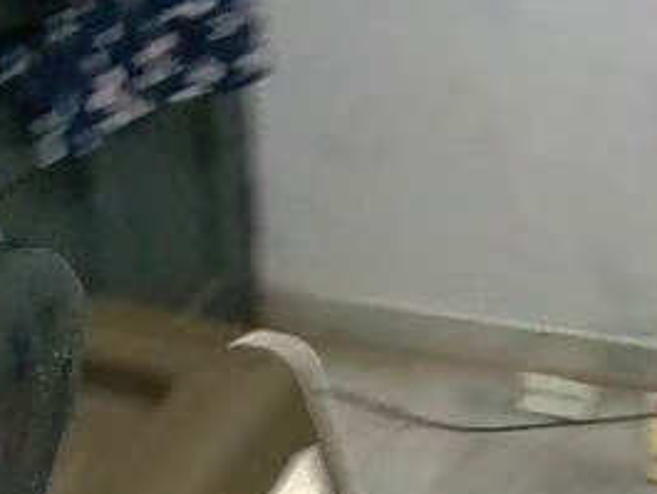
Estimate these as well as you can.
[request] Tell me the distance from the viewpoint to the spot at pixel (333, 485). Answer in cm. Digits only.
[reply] 38.4
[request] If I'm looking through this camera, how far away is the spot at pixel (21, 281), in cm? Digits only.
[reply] 8.9
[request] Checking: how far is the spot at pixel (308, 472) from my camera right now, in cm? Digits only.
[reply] 37.1
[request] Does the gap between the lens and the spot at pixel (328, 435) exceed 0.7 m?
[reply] No
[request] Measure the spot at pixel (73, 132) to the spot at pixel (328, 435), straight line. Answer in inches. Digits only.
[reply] 25.9
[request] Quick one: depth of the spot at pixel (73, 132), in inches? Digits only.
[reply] 38.2
